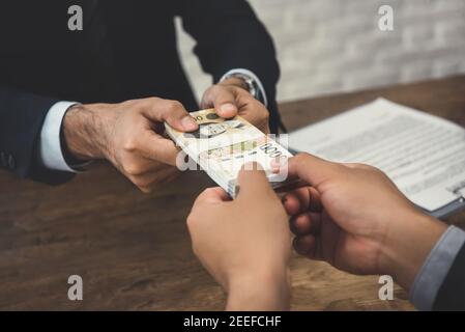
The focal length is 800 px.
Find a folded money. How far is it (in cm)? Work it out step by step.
Position in the image: (229, 148)
Edges: (165, 127), (286, 173)
Span in the image = √((286 − 165)² + (173 − 127)²) = 129 px
True span ≈ 12.0 cm
Distance = focal length × true span / span in the image = 800 × 12.0 / 129 = 74.4 cm
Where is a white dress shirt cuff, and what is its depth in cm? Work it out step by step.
Position in the image: (54, 138)
Edges: (53, 169), (56, 103)
Span in the image = √((56 − 53)² + (169 − 103)²) = 66 px
True span ≈ 7.5 cm
Distance = focal length × true span / span in the image = 800 × 7.5 / 66 = 90.9 cm
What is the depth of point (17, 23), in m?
1.00
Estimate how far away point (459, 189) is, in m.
0.84
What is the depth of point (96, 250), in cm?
82.7
